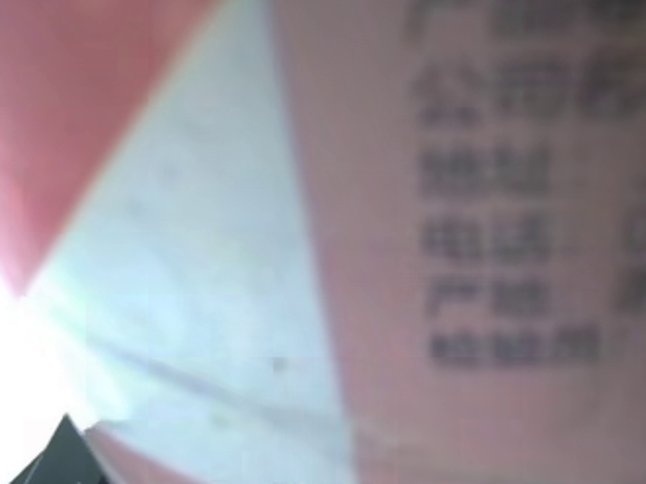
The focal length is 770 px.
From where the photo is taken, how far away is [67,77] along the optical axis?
0.045 m

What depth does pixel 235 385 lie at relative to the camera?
0.051 m

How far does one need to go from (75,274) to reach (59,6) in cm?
1.8

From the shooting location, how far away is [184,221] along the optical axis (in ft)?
0.152

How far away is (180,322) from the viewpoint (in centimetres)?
5.1

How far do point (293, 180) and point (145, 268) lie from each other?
0.042 feet

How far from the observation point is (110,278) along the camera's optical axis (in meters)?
0.051

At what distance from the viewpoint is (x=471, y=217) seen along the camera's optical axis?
4.2 centimetres

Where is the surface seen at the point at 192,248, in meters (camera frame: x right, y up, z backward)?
(-0.008, 0.000, -0.047)

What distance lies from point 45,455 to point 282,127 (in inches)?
1.57

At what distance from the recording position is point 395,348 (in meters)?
0.046

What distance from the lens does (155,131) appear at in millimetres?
44

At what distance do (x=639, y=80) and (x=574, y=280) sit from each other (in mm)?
11

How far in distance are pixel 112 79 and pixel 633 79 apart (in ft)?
0.090

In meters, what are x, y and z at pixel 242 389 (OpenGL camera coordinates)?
(-0.005, -0.010, -0.051)

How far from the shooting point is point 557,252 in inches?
1.66

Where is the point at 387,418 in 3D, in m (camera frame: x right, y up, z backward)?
(0.004, -0.011, -0.049)
